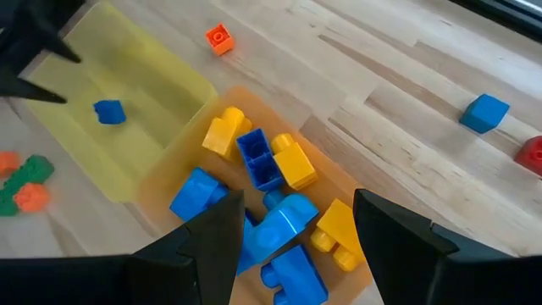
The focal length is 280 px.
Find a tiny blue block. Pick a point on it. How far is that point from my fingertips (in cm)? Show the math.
Where the fingertips would meet: at (303, 200), depth ≈ 10.9 cm
Tiny blue block: at (107, 108), depth ≈ 40.1 cm
Forward = object depth - fingertip depth = 40.1 - 10.9 = 29.2 cm
Right of the fingertips ≈ -25.8 cm
Down from the fingertips ≈ -8.4 cm
Straight-line distance = √(forward² + right² + down²) = √(29.2² + (-25.8)² + (-8.4)²) = 39.9 cm
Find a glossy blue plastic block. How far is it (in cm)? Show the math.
Pixel: (204, 191)
Edges: (182, 219), (213, 177)
Size in pixels = √((213 - 182)² + (219 - 177)²) = 52 px
Real size ≈ 6.3 cm
Depth = focal length · real size / size in pixels = 280 · 6.3 / 52 = 33.9 cm
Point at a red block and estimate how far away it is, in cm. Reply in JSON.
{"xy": [528, 158], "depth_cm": 30.0}
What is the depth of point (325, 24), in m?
0.40
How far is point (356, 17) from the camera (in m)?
0.39
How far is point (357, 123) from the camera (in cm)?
35.7
